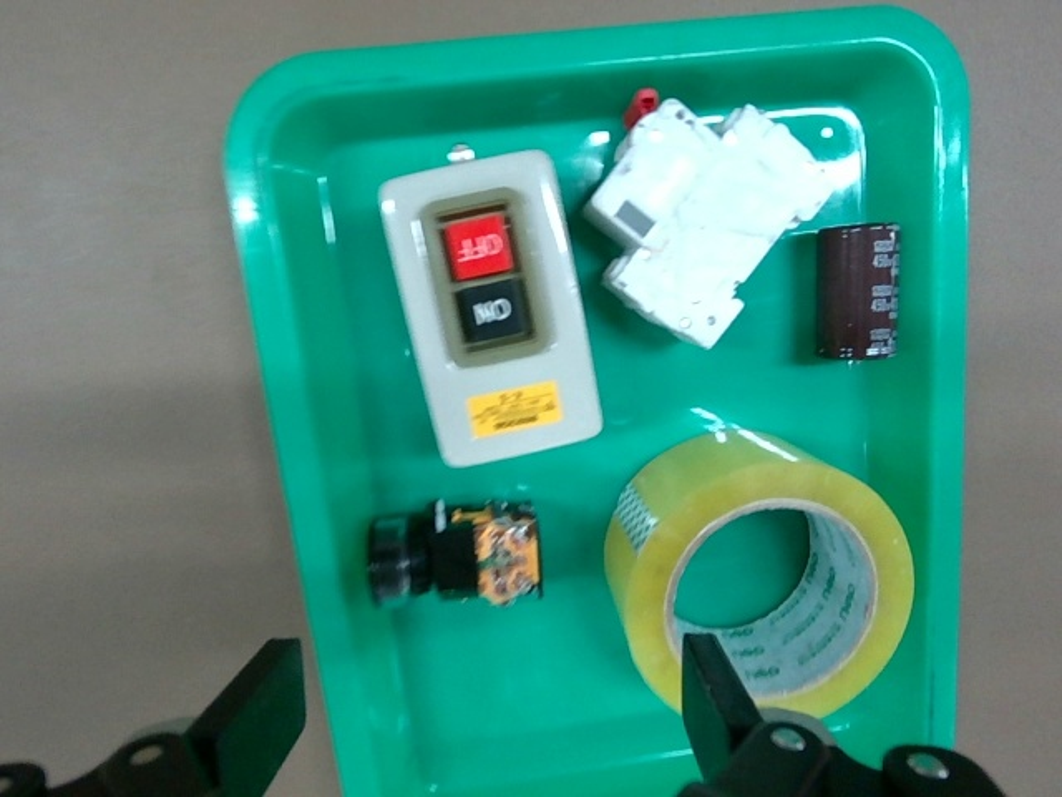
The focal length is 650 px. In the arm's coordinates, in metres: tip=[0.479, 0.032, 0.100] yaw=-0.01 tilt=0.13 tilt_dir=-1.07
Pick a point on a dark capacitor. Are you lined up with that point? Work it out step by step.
Dark capacitor: at (860, 253)
Going straight down, the gripper lands at: (494, 521)
Error right in the picture: about 0.139 m
Error up in the picture: about 0.099 m
Picture right, in the arm's axes = (cos(yaw), sin(yaw)) = (cos(-0.01), sin(-0.01)) = (1.000, -0.010)
Picture up, in the arm's axes = (-sin(yaw), cos(yaw)) = (0.010, 1.000)
Move = error right * picture right + error up * picture up = 0.139 * (1.000, -0.010) + 0.099 * (0.010, 1.000) = (0.140, 0.098) m
New position = tip + move = (0.479, 0.032) + (0.140, 0.098) = (0.619, 0.130) m
Distance to move = sqrt(0.140^2 + 0.098^2) = 0.171 m
Lined up (within 0.02 m)? 0.171 >= 0.02, so no
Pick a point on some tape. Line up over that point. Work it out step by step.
Tape: at (823, 643)
Going straight down, the gripper lands at: (494, 521)
Error right in the picture: about 0.131 m
Error up in the picture: about -0.055 m
Picture right, in the arm's axes = (cos(yaw), sin(yaw)) = (cos(-0.01), sin(-0.01)) = (1.000, -0.010)
Picture up, in the arm's axes = (-sin(yaw), cos(yaw)) = (0.010, 1.000)
Move = error right * picture right + error up * picture up = 0.131 * (1.000, -0.010) + (-0.055) * (0.010, 1.000) = (0.130, -0.056) m
New position = tip + move = (0.479, 0.032) + (0.130, -0.056) = (0.609, -0.024) m
Distance to move = sqrt(0.130^2 + (-0.056)^2) = 0.142 m
Lined up before the move (within 0.02 m)? 0.142 >= 0.02, so no
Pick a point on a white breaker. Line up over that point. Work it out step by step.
White breaker: at (699, 200)
Going straight down, the gripper lands at: (494, 521)
Error right in the picture: about 0.075 m
Error up in the picture: about 0.118 m
Picture right, in the arm's axes = (cos(yaw), sin(yaw)) = (cos(-0.01), sin(-0.01)) = (1.000, -0.010)
Picture up, in the arm's axes = (-sin(yaw), cos(yaw)) = (0.010, 1.000)
Move = error right * picture right + error up * picture up = 0.075 * (1.000, -0.010) + 0.118 * (0.010, 1.000) = (0.076, 0.117) m
New position = tip + move = (0.479, 0.032) + (0.076, 0.117) = (0.555, 0.149) m
Distance to move = sqrt(0.076^2 + 0.117^2) = 0.140 m
Lined up before the move (within 0.02 m)? 0.140 >= 0.02, so no
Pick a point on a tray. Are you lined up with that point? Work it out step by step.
Tray: at (455, 698)
Going straight down, the gripper lands at: (494, 521)
Error right in the picture: about -0.021 m
Error up in the picture: about -0.092 m
Picture right, in the arm's axes = (cos(yaw), sin(yaw)) = (cos(-0.01), sin(-0.01)) = (1.000, -0.010)
Picture up, in the arm's axes = (-sin(yaw), cos(yaw)) = (0.010, 1.000)
Move = error right * picture right + error up * picture up = -0.021 * (1.000, -0.010) + (-0.092) * (0.010, 1.000) = (-0.022, -0.092) m
New position = tip + move = (0.479, 0.032) + (-0.022, -0.092) = (0.457, -0.060) m
Distance to move = sqrt((-0.022)^2 + (-0.092)^2) = 0.095 m
Lined up (within 0.02 m)? 0.095 >= 0.02, so no
